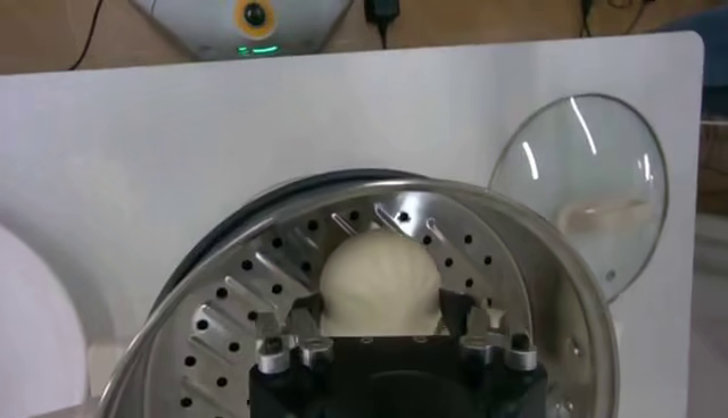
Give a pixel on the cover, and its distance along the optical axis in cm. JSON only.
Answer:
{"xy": [587, 182], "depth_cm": 48.2}

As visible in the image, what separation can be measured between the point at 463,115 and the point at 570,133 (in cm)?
15.1

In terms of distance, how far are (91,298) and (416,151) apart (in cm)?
35.0

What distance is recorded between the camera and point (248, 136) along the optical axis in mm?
362

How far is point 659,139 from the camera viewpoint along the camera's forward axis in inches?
19.85

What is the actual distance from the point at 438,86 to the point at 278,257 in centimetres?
27.9

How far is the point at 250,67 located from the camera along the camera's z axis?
1.168ft

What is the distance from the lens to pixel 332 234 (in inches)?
9.72

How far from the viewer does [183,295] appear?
8.11 inches

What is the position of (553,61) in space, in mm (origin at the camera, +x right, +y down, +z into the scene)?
(226, -186, 450)

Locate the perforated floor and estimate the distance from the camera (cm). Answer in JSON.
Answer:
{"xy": [229, 324], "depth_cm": 23.6}

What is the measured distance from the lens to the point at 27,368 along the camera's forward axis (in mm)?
326

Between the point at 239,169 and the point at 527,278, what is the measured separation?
0.27 m

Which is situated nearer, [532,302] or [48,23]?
[532,302]

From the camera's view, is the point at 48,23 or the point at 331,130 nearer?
the point at 331,130

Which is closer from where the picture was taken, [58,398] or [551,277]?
[551,277]

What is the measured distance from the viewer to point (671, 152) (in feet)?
1.68

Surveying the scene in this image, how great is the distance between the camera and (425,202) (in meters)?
0.26

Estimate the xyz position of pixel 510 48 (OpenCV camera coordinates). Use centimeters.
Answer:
(16.7, -19.5, 43.3)
